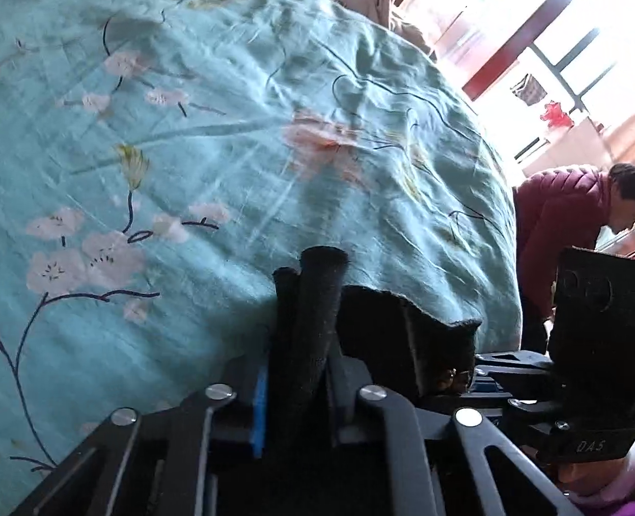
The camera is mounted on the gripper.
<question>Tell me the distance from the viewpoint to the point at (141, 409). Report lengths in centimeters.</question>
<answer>9.3 centimetres</answer>
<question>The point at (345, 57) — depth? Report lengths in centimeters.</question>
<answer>26.1 centimetres</answer>
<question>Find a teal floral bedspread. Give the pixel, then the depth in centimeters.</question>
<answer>(149, 139), 13.7 centimetres</answer>
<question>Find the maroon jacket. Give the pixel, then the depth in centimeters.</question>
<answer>(556, 225), 73.5 centimetres</answer>
